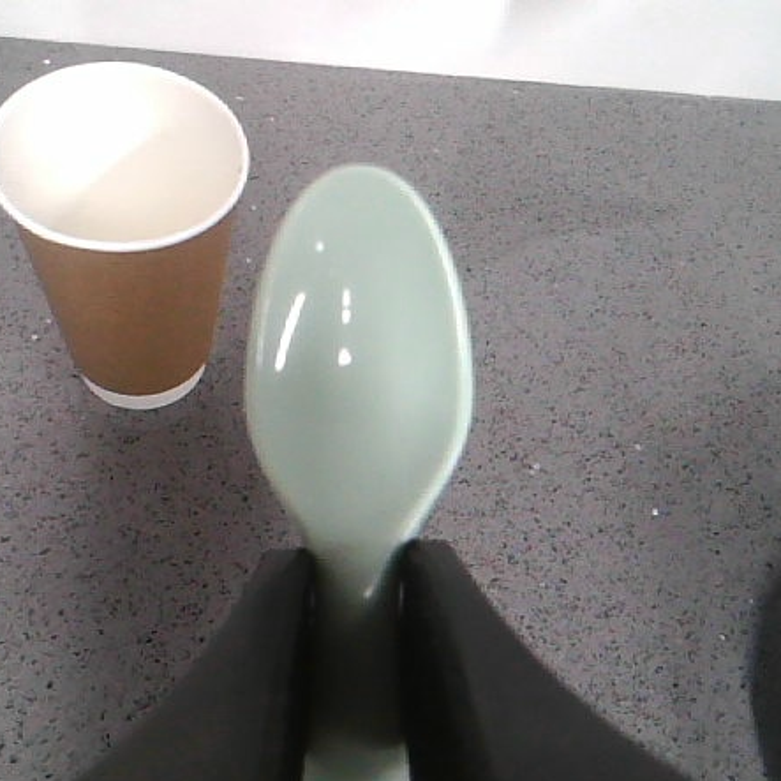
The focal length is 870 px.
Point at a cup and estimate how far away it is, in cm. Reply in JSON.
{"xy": [115, 159], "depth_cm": 34.3}
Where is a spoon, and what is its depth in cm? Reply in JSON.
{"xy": [358, 351], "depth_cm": 12.5}
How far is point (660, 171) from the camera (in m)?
0.53
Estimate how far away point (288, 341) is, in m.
0.13
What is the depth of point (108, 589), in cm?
35.5
